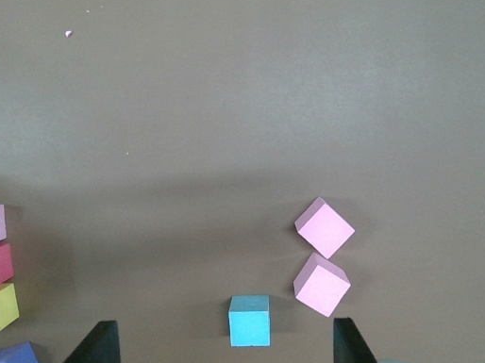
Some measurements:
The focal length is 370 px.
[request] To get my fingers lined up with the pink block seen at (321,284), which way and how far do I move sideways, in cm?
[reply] right: 11.9
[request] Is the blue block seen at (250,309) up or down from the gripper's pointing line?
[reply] down
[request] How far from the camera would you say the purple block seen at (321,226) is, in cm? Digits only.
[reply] 53.3
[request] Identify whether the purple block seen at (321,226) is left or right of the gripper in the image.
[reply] right
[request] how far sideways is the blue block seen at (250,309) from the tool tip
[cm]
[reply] right: 1.3
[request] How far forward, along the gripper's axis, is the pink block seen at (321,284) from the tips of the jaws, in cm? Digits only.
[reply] 36.9
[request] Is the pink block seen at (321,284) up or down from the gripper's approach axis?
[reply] down
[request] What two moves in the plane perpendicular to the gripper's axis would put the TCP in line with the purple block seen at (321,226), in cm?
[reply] right: 11.6, then down: 3.5
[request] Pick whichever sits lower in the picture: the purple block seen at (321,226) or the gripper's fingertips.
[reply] the gripper's fingertips
